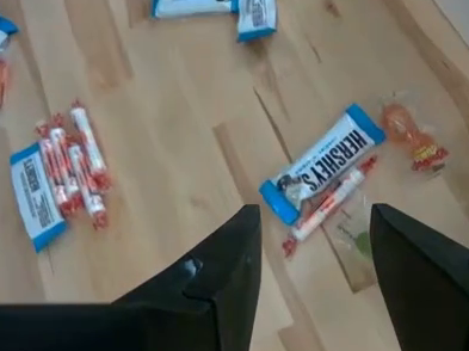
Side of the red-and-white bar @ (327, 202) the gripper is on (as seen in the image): left
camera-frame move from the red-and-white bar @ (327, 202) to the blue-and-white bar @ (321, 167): 0.4 cm left, 2.3 cm up and 0.5 cm forward
